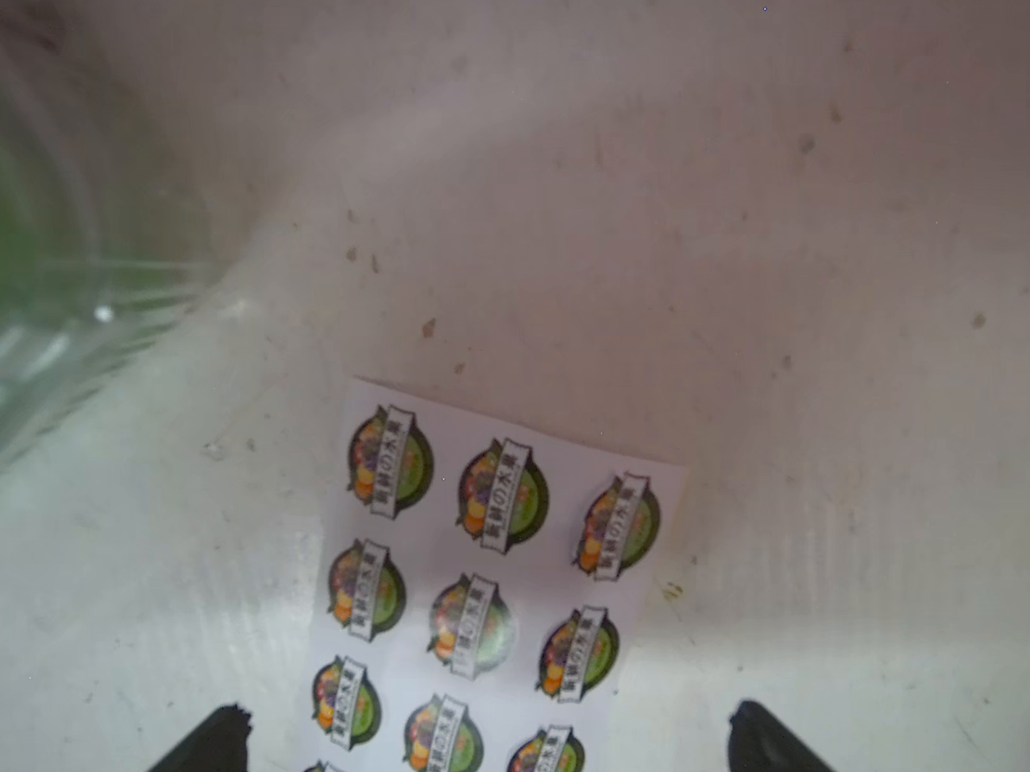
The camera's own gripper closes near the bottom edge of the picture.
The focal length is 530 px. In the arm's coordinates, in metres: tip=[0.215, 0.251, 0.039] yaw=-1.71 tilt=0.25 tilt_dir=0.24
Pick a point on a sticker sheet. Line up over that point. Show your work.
Sticker sheet: pixel (480, 607)
Where the gripper would land: (508, 627)
Gap right in the image ≈ -0.007 m
Gap up in the image ≈ 0.004 m
Image right, in the arm's axes = (cos(yaw), sin(yaw)) = (cos(-1.71), sin(-1.71)) = (-0.139, -0.990)
Image up, in the arm's axes = (-sin(yaw), cos(yaw)) = (0.990, -0.139)
Move = gap right × image right + gap up × image up = -0.007 × (-0.139, -0.990) + 0.004 × (0.990, -0.139) = (0.005, 0.006) m
Goal = tip + move = (0.215, 0.251) + (0.005, 0.006) = (0.220, 0.257) m
Length of the move = √(0.005² + 0.006²) = 0.008 m
Lined up before moving (within 0.02 m)? 0.008 < 0.02, so yes
